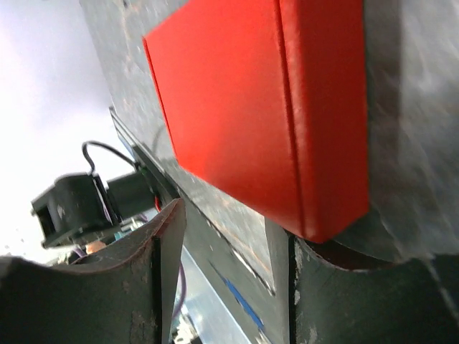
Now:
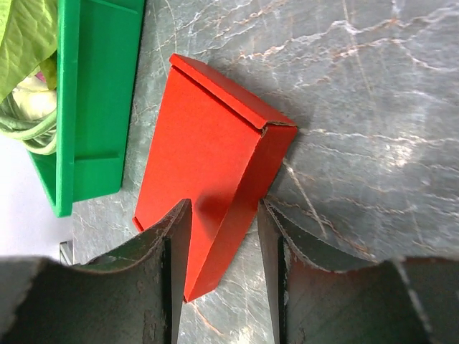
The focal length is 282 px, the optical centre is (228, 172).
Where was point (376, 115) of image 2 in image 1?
out of view
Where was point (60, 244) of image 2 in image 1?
[109, 108]
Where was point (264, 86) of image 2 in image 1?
out of view
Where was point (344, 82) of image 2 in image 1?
out of view
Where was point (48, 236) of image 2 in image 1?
[96, 100]
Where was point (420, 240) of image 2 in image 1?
out of view
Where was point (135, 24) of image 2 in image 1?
out of view
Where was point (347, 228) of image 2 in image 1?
out of view
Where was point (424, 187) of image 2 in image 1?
out of view
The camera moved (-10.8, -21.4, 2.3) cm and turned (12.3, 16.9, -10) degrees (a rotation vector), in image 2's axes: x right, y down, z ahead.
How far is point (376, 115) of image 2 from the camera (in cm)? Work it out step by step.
Same point in image 1: out of view, so can't triangulate
Depth: about 10.8 cm
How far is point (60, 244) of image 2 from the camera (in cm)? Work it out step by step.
Same point in image 1: (109, 108)
Lens distortion: small
Without the rotation = (109, 108) rotated by (-12.3, -16.9, 10) degrees = (11, 133)
Disparity in y = 133 - 244 = -111 px
Pixels from centre = 133 - 172 = -39 px
Depth = (focal length * move down - pixels from centre * move ahead) / disparity = (282 * (-21.4) - (-39) * 2.3) / (-111) = (-6034.8 - (-89.7)) / (-111) = -5945.1 / (-111) = 53.6 cm
